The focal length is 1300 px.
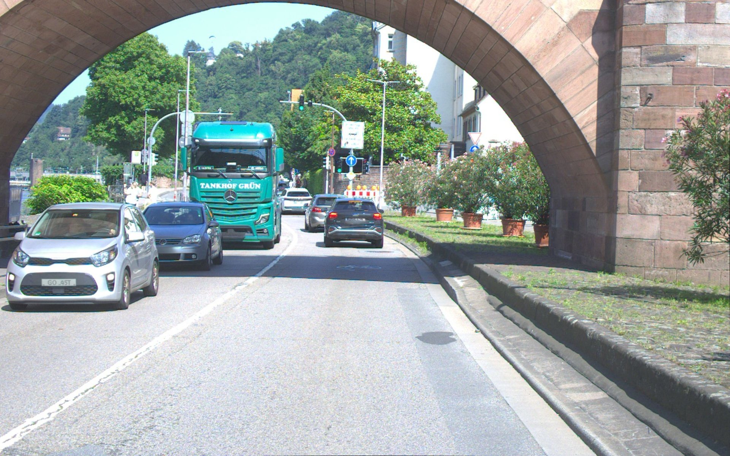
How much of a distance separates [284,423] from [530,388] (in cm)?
267

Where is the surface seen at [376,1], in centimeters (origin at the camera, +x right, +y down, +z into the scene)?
(27, -427, 2525)

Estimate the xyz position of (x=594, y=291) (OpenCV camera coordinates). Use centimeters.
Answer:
(302, 88, 1694)

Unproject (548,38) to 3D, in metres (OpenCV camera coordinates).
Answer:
(2.94, -2.90, 20.60)

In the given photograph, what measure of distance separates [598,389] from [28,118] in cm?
1869

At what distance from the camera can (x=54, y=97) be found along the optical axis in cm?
2709

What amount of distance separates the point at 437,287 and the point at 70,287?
756cm

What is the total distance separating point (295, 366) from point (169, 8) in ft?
50.4

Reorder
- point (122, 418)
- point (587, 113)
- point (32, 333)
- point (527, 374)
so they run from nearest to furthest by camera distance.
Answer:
1. point (122, 418)
2. point (527, 374)
3. point (32, 333)
4. point (587, 113)

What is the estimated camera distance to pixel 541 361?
1229 cm

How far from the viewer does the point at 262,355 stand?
41.9ft

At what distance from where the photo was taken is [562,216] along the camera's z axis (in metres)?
27.5

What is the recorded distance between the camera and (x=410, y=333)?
15.3 meters

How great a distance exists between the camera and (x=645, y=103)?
19839 millimetres

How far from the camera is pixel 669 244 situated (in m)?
19.6

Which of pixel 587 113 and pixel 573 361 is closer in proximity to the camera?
pixel 573 361

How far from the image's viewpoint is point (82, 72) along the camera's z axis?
2719 centimetres

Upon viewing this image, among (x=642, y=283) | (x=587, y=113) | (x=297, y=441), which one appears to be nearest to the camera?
(x=297, y=441)

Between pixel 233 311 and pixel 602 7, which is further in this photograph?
pixel 602 7

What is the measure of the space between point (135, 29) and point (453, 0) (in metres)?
8.15

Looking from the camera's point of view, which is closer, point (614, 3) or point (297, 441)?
point (297, 441)

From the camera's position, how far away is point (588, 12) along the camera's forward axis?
20.6 m

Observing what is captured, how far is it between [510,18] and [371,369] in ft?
33.0
